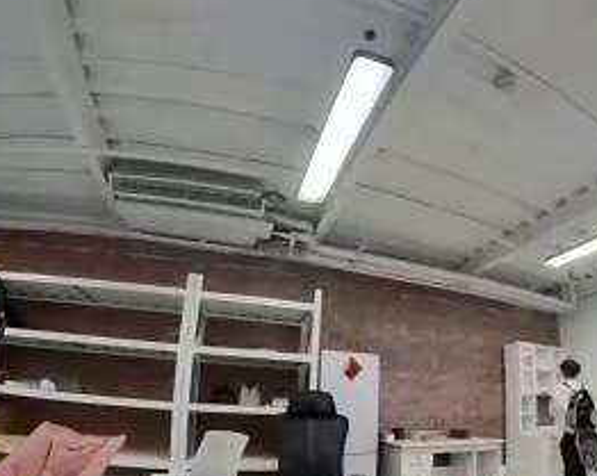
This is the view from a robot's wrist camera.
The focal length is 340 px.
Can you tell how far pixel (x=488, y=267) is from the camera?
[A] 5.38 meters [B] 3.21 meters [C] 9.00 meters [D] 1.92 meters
B
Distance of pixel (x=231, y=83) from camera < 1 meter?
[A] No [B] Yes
A
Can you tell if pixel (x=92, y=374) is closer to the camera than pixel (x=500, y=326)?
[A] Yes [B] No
A
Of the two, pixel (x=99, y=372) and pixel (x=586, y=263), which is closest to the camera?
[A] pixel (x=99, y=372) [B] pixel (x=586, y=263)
A
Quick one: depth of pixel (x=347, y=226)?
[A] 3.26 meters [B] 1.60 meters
A
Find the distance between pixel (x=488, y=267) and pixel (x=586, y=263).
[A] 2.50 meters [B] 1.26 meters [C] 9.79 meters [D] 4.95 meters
B
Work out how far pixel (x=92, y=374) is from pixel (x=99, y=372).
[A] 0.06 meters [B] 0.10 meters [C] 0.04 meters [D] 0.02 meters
A
